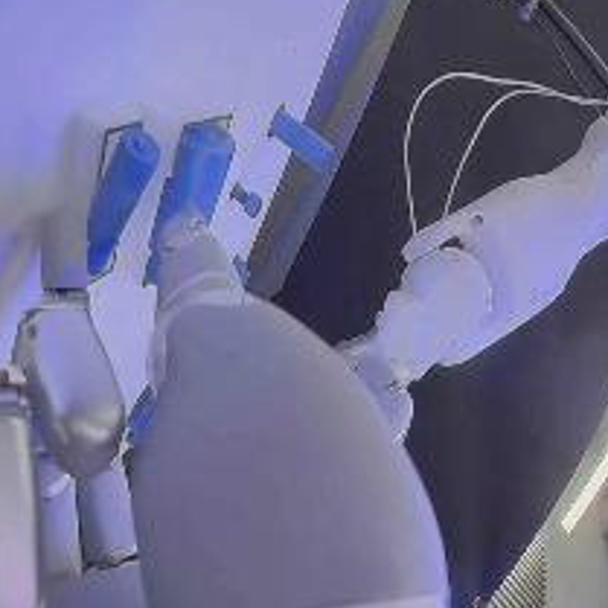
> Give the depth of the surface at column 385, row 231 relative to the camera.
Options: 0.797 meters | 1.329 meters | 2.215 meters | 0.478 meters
0.797 meters
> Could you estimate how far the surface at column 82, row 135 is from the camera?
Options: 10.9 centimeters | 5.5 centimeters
10.9 centimeters
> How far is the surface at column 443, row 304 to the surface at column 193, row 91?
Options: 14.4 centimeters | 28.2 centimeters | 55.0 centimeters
28.2 centimeters
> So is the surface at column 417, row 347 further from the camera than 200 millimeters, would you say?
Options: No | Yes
Yes
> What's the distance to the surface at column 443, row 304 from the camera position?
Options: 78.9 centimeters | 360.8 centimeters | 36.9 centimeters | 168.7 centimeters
36.9 centimeters
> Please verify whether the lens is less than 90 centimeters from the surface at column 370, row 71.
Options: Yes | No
Yes
